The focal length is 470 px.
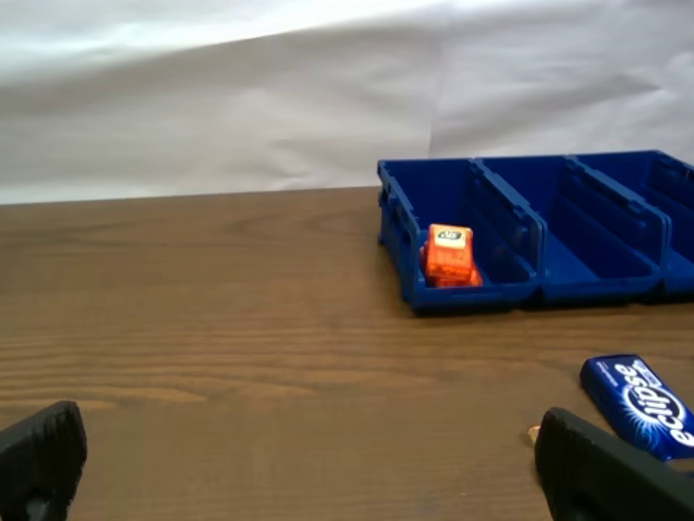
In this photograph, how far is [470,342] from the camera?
1.231 ft

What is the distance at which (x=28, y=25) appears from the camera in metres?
0.470

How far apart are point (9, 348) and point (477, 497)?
1.153 ft

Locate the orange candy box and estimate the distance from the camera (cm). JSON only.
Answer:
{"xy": [451, 253], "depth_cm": 39.9}

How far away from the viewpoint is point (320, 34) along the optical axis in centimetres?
51.8

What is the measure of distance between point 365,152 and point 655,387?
39.9 cm

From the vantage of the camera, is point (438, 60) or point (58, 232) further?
point (438, 60)

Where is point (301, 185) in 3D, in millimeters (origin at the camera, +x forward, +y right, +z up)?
(611, -61, 97)

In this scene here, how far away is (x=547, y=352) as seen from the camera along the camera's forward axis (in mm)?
369

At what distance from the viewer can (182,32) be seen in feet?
1.633

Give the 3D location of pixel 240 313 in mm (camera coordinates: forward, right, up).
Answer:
(393, -91, -45)

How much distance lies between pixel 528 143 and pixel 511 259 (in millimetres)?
289

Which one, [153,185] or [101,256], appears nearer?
[101,256]

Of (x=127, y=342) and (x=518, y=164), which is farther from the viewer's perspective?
(x=518, y=164)

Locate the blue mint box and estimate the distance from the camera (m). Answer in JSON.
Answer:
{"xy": [654, 413], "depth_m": 0.293}

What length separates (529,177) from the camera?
1.674ft

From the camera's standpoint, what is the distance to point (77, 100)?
51.4cm

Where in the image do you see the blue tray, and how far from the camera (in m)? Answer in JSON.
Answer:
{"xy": [470, 295], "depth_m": 0.382}

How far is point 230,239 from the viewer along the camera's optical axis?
0.503m

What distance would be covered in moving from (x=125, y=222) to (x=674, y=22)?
679mm
